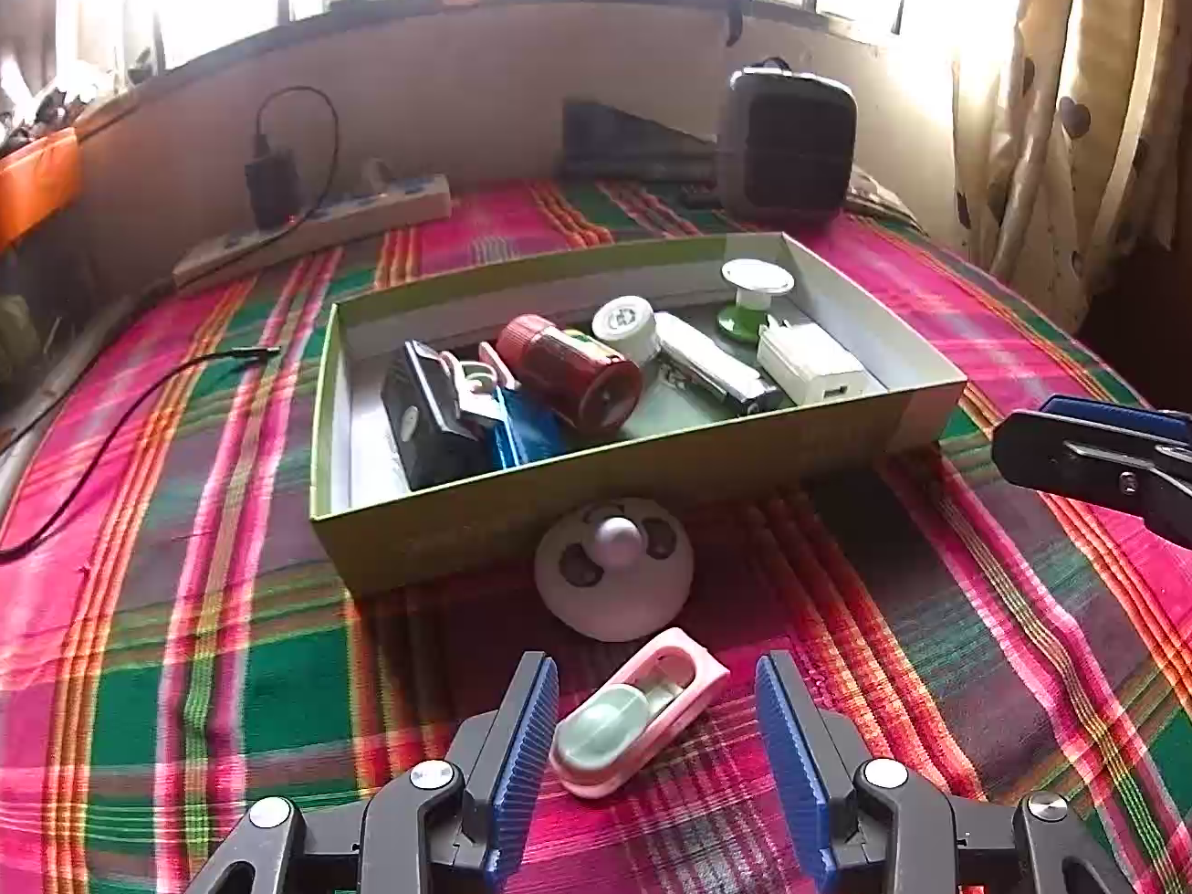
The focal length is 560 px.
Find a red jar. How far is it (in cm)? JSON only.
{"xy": [577, 372], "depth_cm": 18.8}
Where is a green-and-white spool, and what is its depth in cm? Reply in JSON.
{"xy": [755, 289], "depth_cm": 23.9}
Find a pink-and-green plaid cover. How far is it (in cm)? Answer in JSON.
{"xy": [198, 687], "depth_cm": 12.9}
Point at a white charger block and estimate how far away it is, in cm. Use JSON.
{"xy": [810, 362], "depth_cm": 22.0}
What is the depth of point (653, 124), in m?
0.445
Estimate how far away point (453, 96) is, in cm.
39.9
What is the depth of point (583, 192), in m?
0.448
